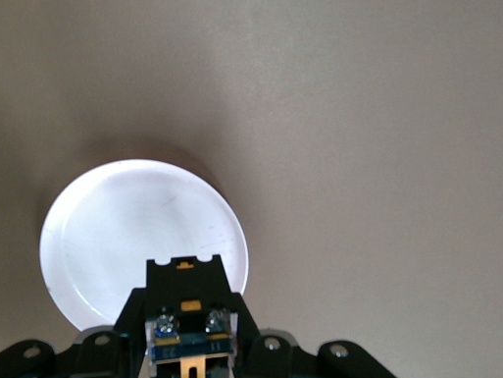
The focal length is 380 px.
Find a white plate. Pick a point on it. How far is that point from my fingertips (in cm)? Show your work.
Where the fingertips would meet: at (191, 312), depth ~ 16.4 cm
White plate: at (127, 212), depth ~ 34.3 cm
Ahead = object depth - fingertip depth = 34.3 - 16.4 = 17.9 cm
Right of the fingertips ~ -6.9 cm
Down from the fingertips ~ -2.5 cm
Straight-line distance = sqrt(ahead**2 + right**2 + down**2) = sqrt(17.9**2 + (-6.9)**2 + (-2.5)**2) = 19.3 cm
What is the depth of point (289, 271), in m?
0.353
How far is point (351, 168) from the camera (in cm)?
33.1
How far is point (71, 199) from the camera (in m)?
0.334
